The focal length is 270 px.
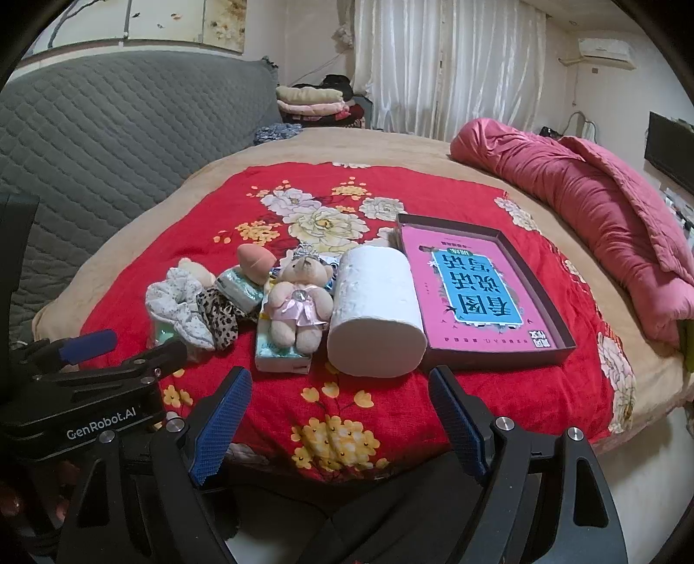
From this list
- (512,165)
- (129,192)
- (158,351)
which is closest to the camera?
(158,351)

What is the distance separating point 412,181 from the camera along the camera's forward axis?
2.288ft

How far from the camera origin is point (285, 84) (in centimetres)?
196.4

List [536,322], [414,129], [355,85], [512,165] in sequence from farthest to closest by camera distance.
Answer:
[414,129], [355,85], [512,165], [536,322]

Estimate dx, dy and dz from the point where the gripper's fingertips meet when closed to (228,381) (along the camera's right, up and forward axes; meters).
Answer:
(-0.049, 0.002, -0.028)

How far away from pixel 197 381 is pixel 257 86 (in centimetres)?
172.9

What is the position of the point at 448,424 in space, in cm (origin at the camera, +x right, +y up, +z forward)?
(4.3, -5.2, 9.4)

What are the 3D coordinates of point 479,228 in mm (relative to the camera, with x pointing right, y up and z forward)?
(271, 136, 470)

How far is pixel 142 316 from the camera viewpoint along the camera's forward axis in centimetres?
29.5

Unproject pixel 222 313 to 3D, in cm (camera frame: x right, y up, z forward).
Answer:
(-12.7, -1.7, 26.4)

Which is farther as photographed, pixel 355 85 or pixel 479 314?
pixel 355 85

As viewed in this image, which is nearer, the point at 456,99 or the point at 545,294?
the point at 545,294

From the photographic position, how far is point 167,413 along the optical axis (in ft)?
0.746

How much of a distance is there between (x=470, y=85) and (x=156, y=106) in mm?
2897

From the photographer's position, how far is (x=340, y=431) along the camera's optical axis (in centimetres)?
22.6

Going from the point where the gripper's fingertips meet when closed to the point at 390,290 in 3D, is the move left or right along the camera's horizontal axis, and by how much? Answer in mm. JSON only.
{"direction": "right", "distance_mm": 43}

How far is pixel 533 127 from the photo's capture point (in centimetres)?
210.0

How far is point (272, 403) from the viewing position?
239 millimetres

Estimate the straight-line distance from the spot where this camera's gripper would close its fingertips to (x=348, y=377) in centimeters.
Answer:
13.7

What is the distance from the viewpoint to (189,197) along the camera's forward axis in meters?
0.630

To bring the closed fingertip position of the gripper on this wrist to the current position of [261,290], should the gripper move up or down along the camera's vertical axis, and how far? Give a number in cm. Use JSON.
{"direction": "up", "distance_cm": 4.5}

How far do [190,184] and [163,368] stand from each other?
0.827m

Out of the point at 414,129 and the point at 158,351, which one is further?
the point at 414,129

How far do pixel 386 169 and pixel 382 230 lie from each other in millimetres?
386

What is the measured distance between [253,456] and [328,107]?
2.076 m

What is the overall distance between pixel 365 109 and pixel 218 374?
9.327 ft

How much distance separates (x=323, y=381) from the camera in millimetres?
253
